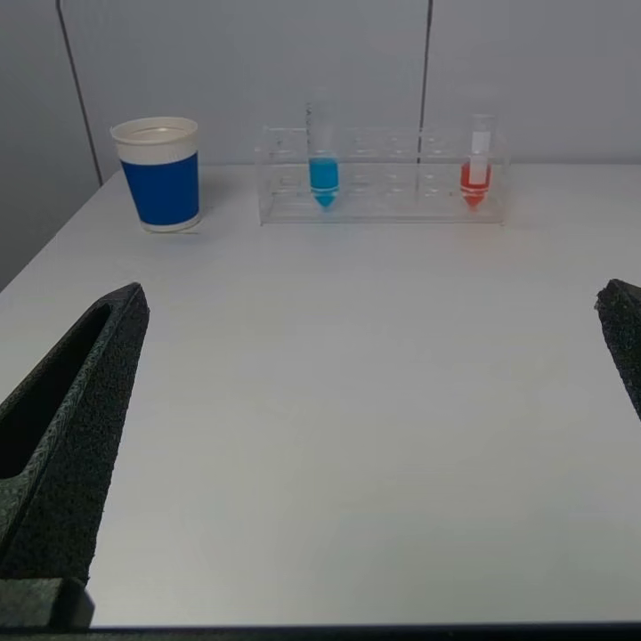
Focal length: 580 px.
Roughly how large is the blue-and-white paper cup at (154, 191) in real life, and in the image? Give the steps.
Real size ≈ 11.1 cm
Endpoints: (153, 118), (156, 231)
Apparent size = √((156 − 153)² + (231 − 118)²) = 113 px
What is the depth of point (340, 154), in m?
0.713
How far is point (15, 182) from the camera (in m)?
0.769
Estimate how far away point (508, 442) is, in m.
0.329
